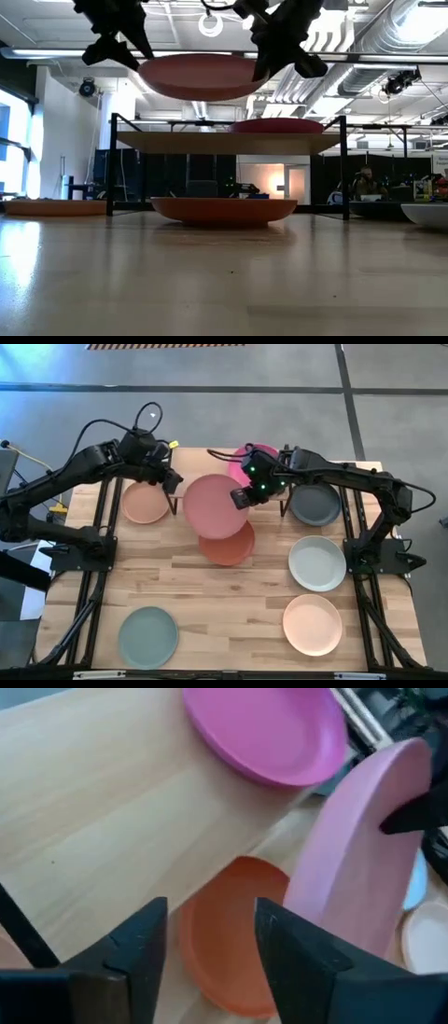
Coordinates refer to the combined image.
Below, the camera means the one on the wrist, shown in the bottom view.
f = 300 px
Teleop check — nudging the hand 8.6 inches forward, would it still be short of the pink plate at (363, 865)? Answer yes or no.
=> No
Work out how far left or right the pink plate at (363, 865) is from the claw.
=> Right: 5.2 inches
